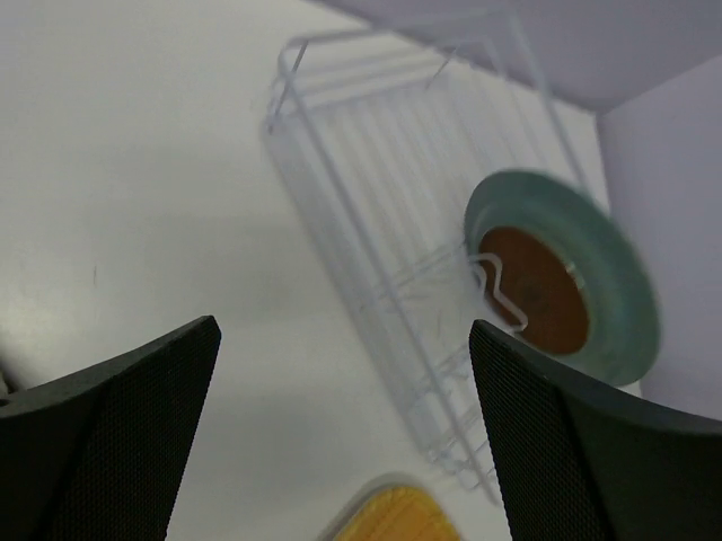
Q1. how far forward must the claw go to be level with the rack at pixel [339, 214]
I need it in centimeters. Just the number.
A1. 24.2

Q2. Where does the rack at pixel [339, 214] sit laterally compared with the fingertips? I need it in centimeters.
A2. left 1.7

Q3. Are the jaws nearer the tan square plate at pixel [394, 513] or the grey-blue plate at pixel [564, 283]?
A3. grey-blue plate

